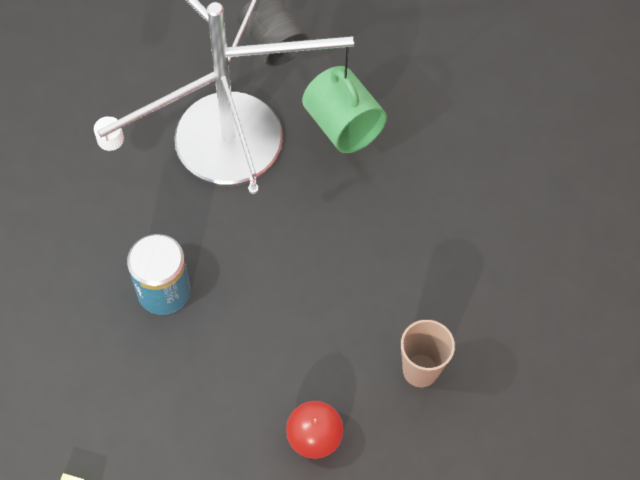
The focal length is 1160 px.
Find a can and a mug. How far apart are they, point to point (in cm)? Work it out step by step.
Can: at (159, 274), depth ≈ 150.9 cm
Mug: at (342, 106), depth ≈ 158.6 cm
Gap across the image ≈ 32.9 cm
Depth gap = 158.6 - 150.9 = 7.7 cm
Total distance = √(gap across the image² + depth gap²) = √(32.9² + 7.7²) = 33.8 cm
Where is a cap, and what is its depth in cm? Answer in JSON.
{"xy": [112, 137], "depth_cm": 153.6}
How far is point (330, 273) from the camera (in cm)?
163.4
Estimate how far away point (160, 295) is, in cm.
153.7
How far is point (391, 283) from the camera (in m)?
1.629
